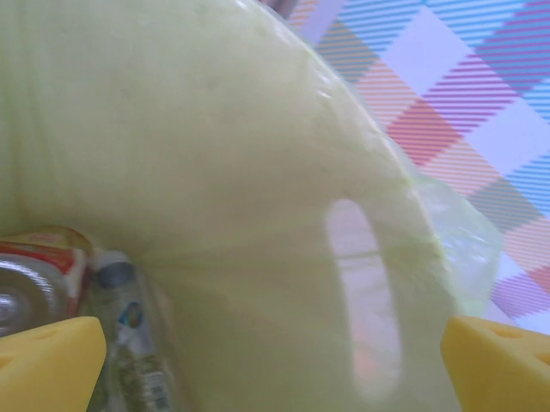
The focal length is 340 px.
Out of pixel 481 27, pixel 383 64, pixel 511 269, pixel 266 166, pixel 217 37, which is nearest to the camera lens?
pixel 217 37

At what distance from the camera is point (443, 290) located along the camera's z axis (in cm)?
12.4

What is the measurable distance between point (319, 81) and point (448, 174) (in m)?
0.48

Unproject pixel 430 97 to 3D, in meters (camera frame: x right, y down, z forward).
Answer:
(0.239, -0.163, 0.498)

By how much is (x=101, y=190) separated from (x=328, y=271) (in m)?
0.18

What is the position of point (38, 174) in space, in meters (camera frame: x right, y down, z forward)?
(-0.158, -0.022, 0.228)

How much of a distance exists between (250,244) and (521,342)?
15.4 cm

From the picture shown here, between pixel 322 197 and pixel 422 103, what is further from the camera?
pixel 422 103

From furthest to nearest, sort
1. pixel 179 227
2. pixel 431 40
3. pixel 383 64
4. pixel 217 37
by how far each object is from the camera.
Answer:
pixel 383 64, pixel 431 40, pixel 179 227, pixel 217 37

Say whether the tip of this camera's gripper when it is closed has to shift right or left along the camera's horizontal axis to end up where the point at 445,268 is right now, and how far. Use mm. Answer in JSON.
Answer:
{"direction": "right", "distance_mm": 64}

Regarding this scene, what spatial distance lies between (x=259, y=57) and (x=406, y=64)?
41.0cm

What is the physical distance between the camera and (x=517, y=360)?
0.217 feet

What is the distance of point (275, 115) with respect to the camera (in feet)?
0.57

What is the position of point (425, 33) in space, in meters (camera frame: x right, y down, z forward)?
(0.212, -0.236, 0.455)

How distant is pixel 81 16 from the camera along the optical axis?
0.508 feet

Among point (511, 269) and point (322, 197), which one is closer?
point (322, 197)

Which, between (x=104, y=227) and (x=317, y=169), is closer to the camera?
(x=317, y=169)

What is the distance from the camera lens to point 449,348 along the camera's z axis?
0.296 ft

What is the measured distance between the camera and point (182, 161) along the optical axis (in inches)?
8.69

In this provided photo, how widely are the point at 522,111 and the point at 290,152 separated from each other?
43.9 cm

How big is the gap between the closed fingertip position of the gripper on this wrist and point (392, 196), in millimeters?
79

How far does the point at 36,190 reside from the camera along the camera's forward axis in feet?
0.78

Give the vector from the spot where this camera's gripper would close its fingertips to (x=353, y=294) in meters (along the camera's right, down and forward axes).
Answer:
(0.038, 0.005, 0.063)

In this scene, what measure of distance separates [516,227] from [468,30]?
317 millimetres

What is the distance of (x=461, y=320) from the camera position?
85 mm

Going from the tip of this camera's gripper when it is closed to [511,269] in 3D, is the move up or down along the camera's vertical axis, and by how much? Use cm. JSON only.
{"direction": "down", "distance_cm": 7.4}

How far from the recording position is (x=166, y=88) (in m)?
0.19
